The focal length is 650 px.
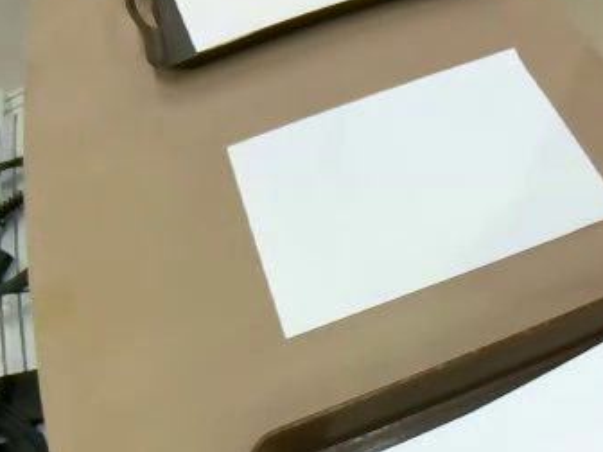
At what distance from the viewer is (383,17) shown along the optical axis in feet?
2.213

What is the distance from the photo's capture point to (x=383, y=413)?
0.434 metres

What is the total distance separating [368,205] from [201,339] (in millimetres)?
178

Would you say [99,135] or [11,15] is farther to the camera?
[11,15]

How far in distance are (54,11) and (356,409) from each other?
0.699 meters

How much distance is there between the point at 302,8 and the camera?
27.65 inches

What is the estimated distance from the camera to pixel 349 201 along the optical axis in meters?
0.552

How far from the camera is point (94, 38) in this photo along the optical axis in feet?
2.521

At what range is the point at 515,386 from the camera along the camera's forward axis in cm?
42.9

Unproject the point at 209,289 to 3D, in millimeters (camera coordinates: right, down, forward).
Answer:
(-77, 52, 535)

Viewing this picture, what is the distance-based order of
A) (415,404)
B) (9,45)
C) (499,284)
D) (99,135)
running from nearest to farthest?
(415,404) < (499,284) < (99,135) < (9,45)

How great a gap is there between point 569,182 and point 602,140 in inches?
2.33

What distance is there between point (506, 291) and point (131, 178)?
36.8 cm

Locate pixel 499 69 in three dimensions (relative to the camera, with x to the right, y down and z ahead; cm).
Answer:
(18.9, -15.7, 60.1)

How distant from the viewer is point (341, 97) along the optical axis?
0.620 m

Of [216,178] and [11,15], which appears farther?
[11,15]

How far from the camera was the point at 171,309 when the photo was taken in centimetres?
53.3

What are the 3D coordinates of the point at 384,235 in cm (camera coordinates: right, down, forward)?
(6.8, 0.8, 52.6)

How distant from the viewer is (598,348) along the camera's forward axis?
429 mm

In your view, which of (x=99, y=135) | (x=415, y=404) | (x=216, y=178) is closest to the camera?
(x=415, y=404)

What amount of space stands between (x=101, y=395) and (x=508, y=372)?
0.323 m

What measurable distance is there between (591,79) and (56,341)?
1.814 ft
